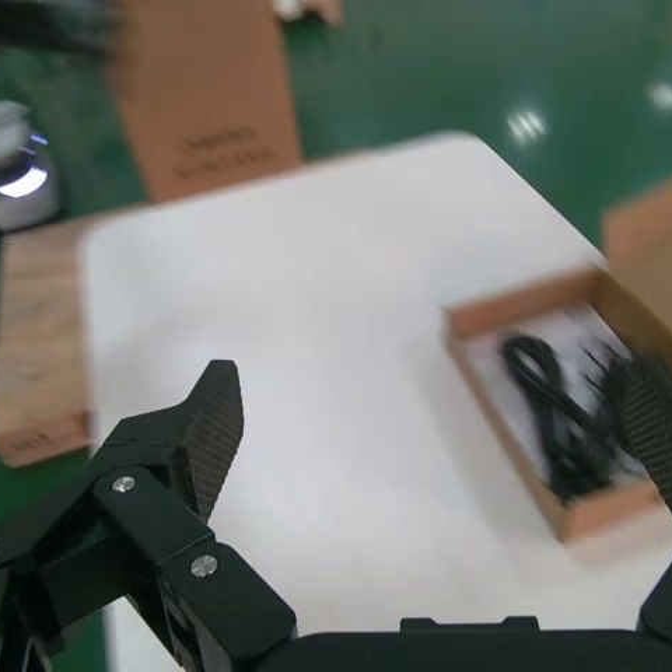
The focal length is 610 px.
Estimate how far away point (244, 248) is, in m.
0.781
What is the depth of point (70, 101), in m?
2.814
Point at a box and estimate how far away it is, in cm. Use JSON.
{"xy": [200, 69], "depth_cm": 136.9}
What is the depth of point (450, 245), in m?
0.746
